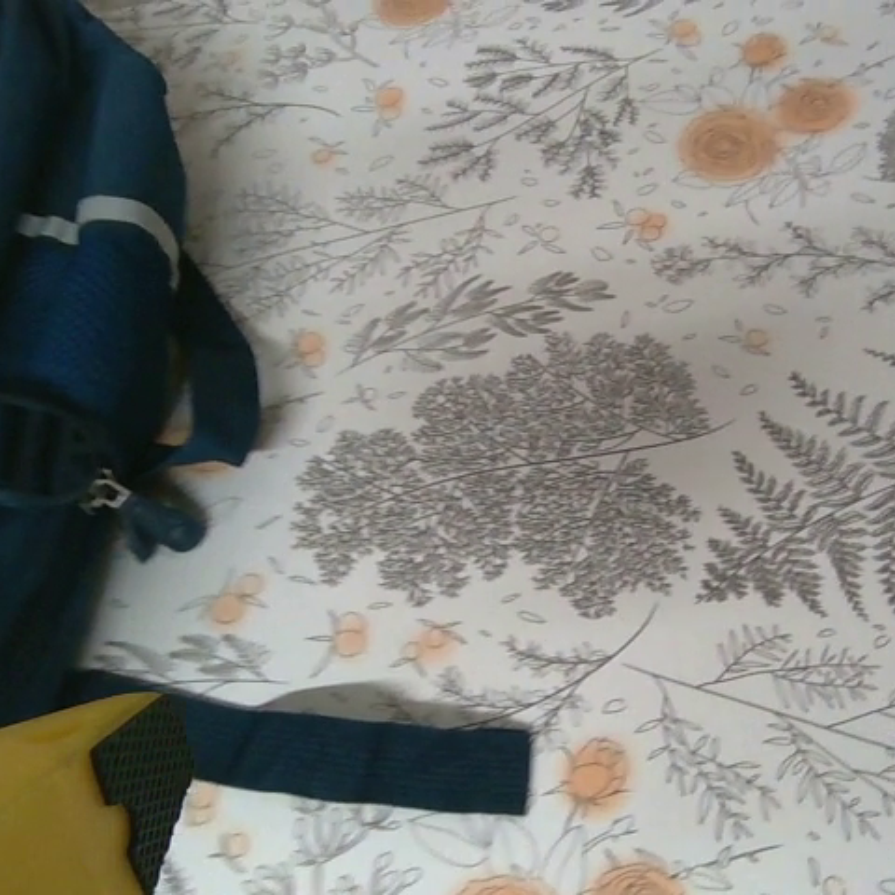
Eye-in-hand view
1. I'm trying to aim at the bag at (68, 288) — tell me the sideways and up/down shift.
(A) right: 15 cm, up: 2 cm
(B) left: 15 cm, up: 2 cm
B
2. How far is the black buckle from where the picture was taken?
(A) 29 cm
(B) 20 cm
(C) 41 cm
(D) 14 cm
B
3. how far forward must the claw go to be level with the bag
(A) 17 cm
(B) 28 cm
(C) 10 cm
A
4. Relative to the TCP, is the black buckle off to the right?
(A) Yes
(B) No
B
